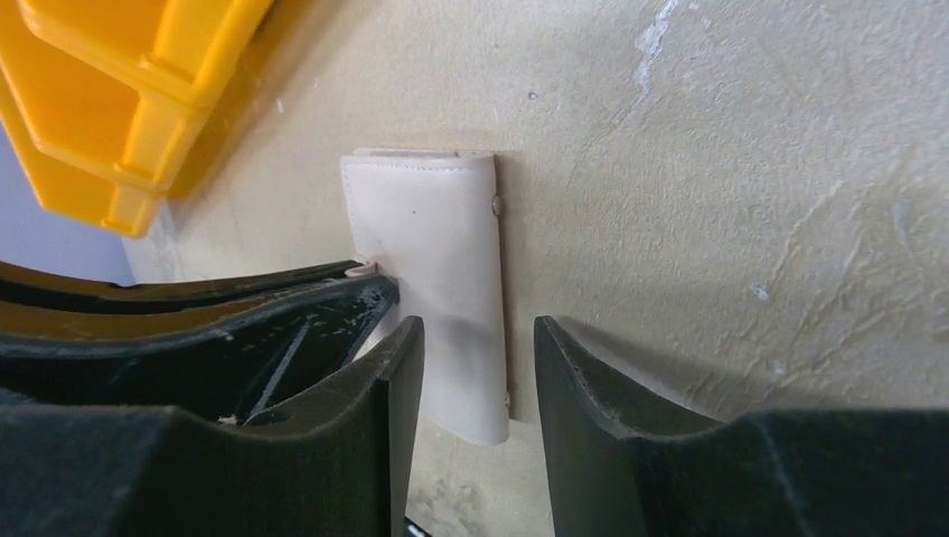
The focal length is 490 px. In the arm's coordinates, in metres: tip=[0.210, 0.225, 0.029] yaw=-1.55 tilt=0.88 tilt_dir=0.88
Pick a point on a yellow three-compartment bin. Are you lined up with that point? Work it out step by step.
Yellow three-compartment bin: at (116, 67)
Where the gripper would land if lowered straight down: (526, 302)
Gap right in the picture ~ -0.175 m
Gap up in the picture ~ 0.079 m
Picture right, in the arm's axes = (cos(yaw), sin(yaw)) = (cos(-1.55), sin(-1.55)) = (0.021, -1.000)
Picture up, in the arm's axes = (-sin(yaw), cos(yaw)) = (1.000, 0.021)
Move = gap right * picture right + gap up * picture up = -0.175 * (0.021, -1.000) + 0.079 * (1.000, 0.021) = (0.075, 0.177) m
Goal = tip + move = (0.210, 0.225) + (0.075, 0.177) = (0.285, 0.402) m
Length of the move = sqrt(0.075**2 + 0.177**2) = 0.192 m
Lined up (within 0.02 m)? 0.192 >= 0.02, so no
